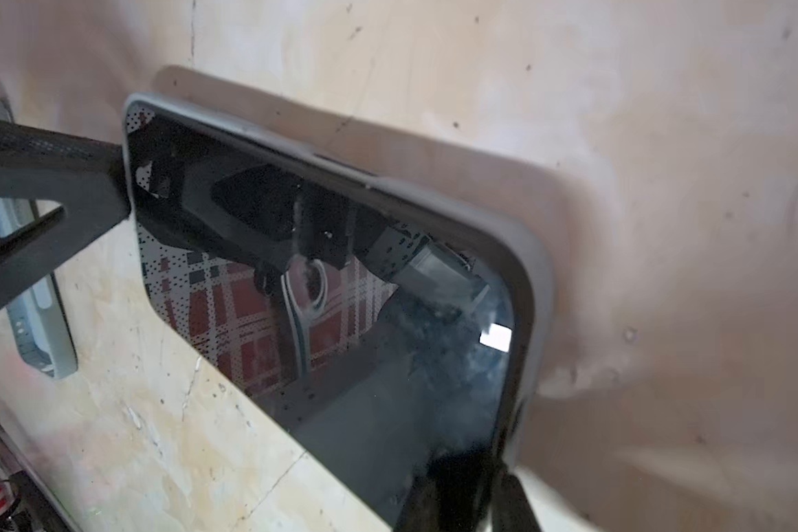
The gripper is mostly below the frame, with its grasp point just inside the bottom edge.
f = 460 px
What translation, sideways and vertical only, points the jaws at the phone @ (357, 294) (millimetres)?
22 to the left, 35 up

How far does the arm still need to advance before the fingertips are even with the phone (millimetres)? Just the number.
23

